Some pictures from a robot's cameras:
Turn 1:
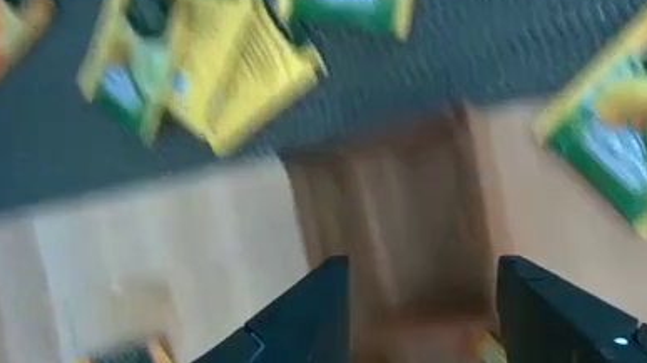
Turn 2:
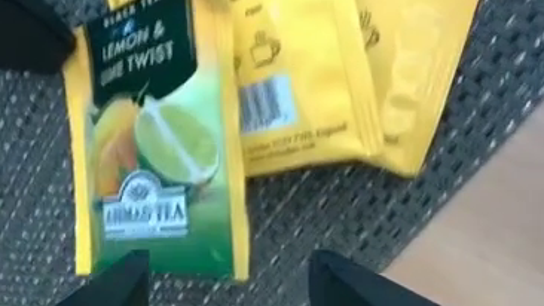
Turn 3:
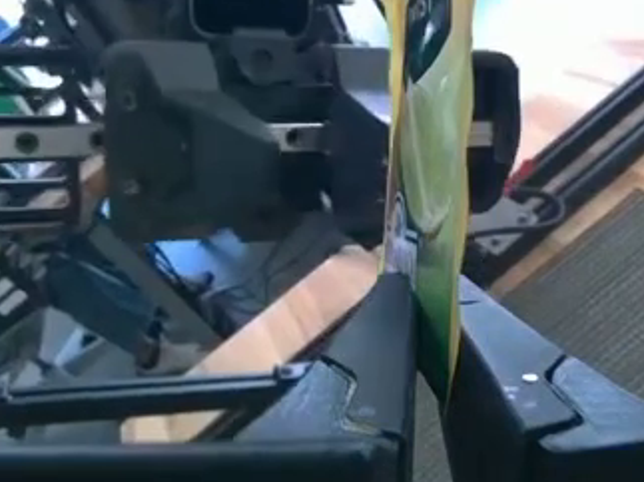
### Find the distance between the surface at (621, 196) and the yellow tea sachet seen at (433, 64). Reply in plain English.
0.505 meters or so.

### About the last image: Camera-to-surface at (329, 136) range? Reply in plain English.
Roughly 0.196 meters from the viewpoint.

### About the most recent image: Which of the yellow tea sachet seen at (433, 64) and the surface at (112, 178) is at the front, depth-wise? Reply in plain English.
Pretty sure it's the yellow tea sachet seen at (433, 64).

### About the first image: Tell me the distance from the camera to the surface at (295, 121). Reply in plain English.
Somewhere near 0.278 meters.

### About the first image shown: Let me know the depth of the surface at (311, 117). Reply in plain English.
I'd estimate 0.275 meters.

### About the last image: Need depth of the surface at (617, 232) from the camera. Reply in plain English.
It's 0.510 meters away.

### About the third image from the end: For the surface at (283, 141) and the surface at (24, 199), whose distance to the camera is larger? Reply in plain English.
The surface at (24, 199).

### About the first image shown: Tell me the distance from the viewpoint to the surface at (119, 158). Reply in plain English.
0.322 meters, roughly.

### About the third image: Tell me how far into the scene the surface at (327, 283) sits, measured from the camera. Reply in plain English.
Depth: 0.673 meters.

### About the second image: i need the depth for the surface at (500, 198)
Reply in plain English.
I'd say 0.118 meters.

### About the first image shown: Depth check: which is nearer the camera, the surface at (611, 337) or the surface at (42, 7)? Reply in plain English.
the surface at (611, 337)

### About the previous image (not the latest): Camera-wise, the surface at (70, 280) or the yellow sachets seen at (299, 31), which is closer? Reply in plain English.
The yellow sachets seen at (299, 31) are nearer the lens.

